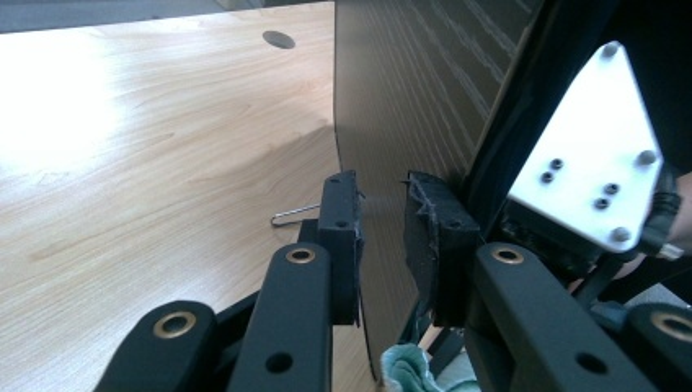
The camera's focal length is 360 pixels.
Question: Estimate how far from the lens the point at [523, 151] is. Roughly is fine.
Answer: 0.07 meters.

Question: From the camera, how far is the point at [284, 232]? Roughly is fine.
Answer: 0.31 meters.

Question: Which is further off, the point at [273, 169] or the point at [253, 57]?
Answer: The point at [253, 57].

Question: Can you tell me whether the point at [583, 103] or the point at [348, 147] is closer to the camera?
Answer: The point at [583, 103].

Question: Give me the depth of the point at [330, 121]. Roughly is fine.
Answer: 0.44 meters.

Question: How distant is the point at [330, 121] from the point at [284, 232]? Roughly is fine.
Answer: 0.18 meters.

